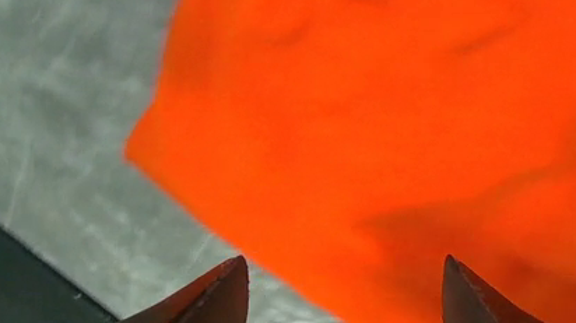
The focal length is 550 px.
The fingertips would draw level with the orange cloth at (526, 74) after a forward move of fifty-seven millimetres.
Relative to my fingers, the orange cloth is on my right.
